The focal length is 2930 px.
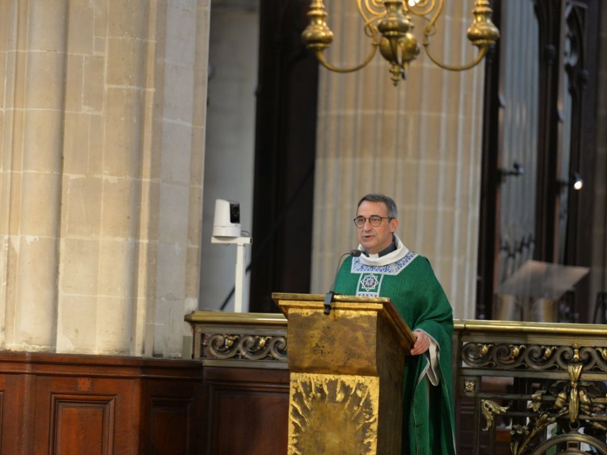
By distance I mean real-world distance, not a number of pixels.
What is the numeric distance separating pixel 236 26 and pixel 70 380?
14515mm

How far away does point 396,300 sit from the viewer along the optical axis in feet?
46.2

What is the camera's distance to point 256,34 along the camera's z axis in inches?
1162

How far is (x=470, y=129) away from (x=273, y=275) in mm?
3638

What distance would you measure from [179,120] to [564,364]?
259 centimetres

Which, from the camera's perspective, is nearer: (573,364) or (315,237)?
(573,364)

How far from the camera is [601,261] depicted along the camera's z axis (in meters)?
32.1

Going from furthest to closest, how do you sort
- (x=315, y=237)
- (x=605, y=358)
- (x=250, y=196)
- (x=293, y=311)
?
(x=250, y=196)
(x=315, y=237)
(x=605, y=358)
(x=293, y=311)

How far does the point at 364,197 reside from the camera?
13.9 metres

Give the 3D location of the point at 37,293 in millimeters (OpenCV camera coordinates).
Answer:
(-1400, 347, 15412)

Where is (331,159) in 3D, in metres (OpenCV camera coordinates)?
(0.21, -0.52, 22.39)

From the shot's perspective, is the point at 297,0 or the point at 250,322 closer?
the point at 250,322

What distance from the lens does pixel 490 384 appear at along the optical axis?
22.5m

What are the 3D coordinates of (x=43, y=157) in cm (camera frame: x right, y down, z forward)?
(-138, -37, 1554)

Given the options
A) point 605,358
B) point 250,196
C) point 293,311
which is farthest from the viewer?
point 250,196

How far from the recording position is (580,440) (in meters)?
14.9

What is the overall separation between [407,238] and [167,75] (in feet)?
20.3

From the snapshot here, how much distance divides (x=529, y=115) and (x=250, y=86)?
331 cm

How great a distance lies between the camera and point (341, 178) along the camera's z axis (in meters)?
22.3

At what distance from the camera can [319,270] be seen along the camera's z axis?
22281 mm

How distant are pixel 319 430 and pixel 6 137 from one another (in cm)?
350

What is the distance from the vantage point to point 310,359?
12844mm

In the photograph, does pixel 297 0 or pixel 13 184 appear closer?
pixel 13 184
